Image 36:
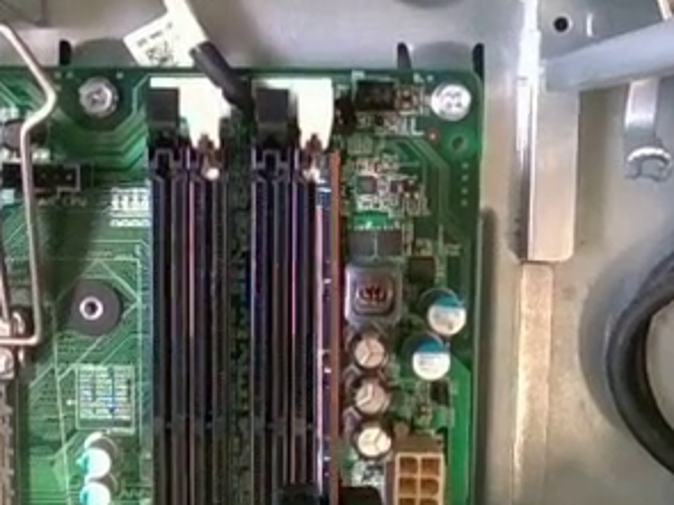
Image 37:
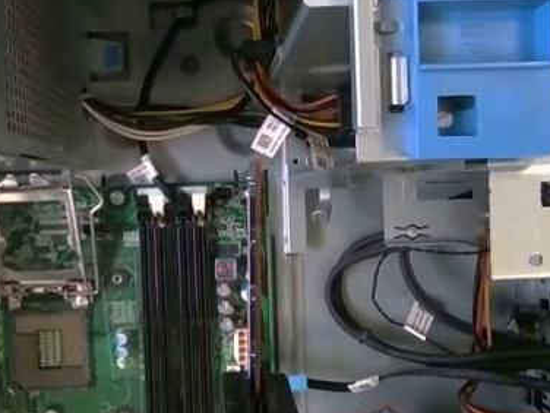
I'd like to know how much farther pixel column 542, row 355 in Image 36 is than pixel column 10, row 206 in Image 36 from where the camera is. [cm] By about 2.9 cm.
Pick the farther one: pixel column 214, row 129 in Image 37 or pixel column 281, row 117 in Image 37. Probably pixel column 214, row 129 in Image 37.
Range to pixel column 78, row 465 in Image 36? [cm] It's 18.7 cm away.
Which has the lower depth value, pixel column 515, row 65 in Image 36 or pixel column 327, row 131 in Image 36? The nearer one is pixel column 327, row 131 in Image 36.
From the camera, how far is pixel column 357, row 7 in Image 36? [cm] About 19.2 cm.
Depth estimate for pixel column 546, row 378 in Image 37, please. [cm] It's 29.3 cm away.
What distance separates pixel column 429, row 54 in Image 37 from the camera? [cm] Depth: 16.3 cm.
